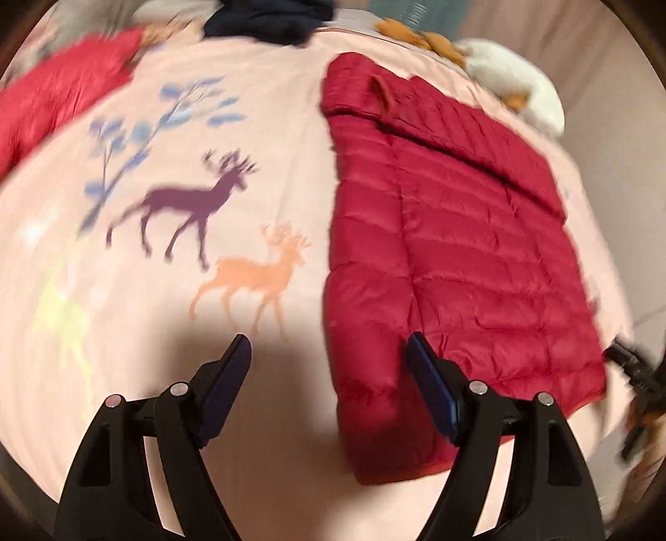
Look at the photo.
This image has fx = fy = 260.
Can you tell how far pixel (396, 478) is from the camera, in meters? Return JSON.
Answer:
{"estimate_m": 0.089}
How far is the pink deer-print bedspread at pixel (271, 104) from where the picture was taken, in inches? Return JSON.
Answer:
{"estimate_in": 9.9}
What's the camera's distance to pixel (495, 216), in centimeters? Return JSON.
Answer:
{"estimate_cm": 20.7}
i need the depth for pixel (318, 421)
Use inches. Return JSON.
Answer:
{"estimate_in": 4.5}
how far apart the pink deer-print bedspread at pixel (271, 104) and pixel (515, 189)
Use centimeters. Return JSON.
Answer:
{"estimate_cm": 33.0}
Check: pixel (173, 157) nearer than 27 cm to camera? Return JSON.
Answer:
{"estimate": true}
